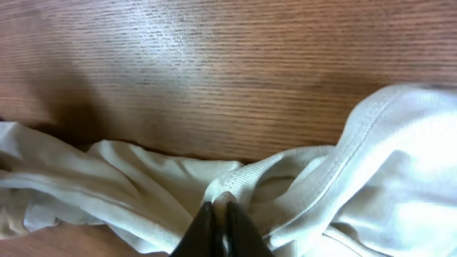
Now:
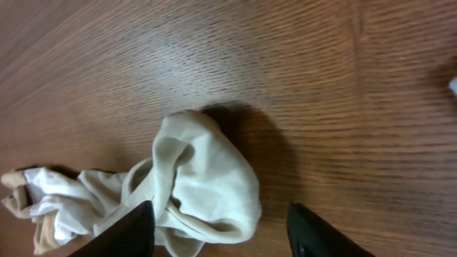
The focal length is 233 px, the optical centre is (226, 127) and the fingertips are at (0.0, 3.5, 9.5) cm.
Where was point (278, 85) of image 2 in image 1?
out of view
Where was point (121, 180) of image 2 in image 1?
[194, 172]
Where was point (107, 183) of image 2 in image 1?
[161, 170]
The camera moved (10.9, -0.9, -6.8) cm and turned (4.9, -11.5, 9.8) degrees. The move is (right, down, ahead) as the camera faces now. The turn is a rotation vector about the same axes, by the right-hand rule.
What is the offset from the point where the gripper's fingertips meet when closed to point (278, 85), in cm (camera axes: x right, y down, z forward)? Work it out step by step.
Match in image 1: out of view, so can't triangulate
Depth by eye ≈ 12.5 cm
Right of the camera = (x − centre x) × depth / focal length = (278 − 226) × 12.5 / 233 = 2.8 cm
Down from the camera = (y − centre y) × depth / focal length = (85 − 127) × 12.5 / 233 = -2.3 cm
Offset = (right, down, depth) − fingertips = (2.8, -2.3, 12.5) − (0.0, 3.5, 9.5) = (2.8, -5.8, 3.0) cm
Is that point where the fingertips would close? no
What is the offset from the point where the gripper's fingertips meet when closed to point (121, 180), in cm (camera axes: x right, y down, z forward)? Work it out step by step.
Match in image 1: (194, 172)
Lens distortion: small
With the camera's turn undone = (194, 172) rotated by (-4.9, 11.5, -9.8) degrees = (251, 194)
Shift in x = 251 − 121 = 130 px
Pixels from centre = 251 − 226 = 25 px
Depth = (focal length × move right − pixels from centre × move ahead) / shift = (233 × 10.9 − 25 × (-6.8)) / 130 = (2539.7 − (-170)) / 130 = 2709.7 / 130 = 20.8 cm
Right of the camera = (x − centre x) × depth / focal length = (121 − 226) × 20.8 / 233 = -9.4 cm
Down from the camera = (y − centre y) × depth / focal length = (180 − 127) × 20.8 / 233 = 4.7 cm
Offset = (right, down, depth) − fingertips = (-9.4, 4.7, 20.8) − (0.0, 3.5, 9.5) = (-9.4, 1.2, 11.3) cm
Is that point where the fingertips would close? no
